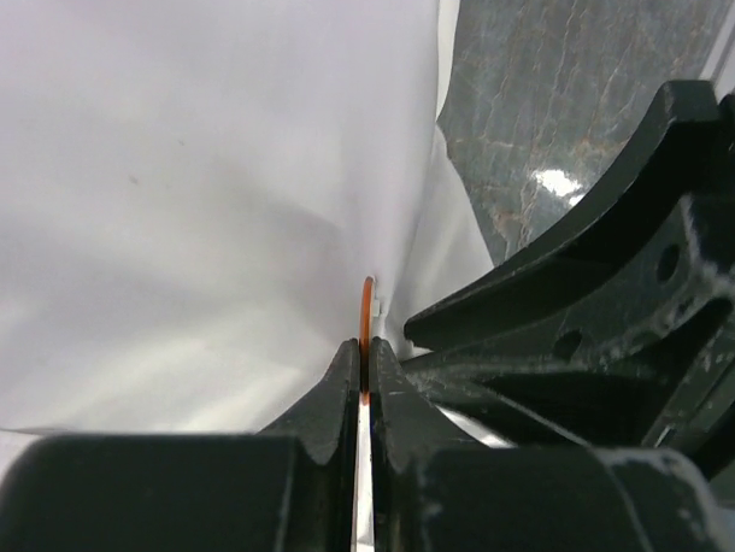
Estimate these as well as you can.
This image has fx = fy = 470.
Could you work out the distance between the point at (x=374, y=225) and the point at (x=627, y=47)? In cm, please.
20.4 centimeters

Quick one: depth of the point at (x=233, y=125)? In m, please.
0.178 meters

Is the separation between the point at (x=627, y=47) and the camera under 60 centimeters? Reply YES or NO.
YES

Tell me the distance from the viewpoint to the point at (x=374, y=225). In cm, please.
20.2 centimeters

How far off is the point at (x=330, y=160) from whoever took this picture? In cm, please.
19.4 centimeters

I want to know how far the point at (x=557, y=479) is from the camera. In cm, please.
3.1 centimeters

